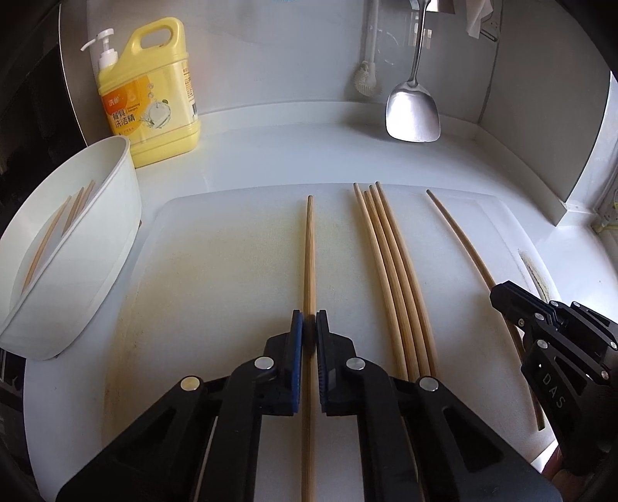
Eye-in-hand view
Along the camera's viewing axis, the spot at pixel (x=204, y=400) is 6.1cm out.
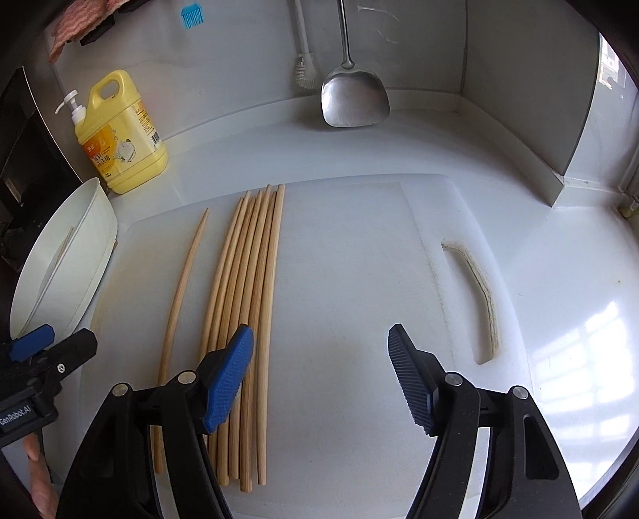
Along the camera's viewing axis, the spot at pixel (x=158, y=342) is 15.7cm out.
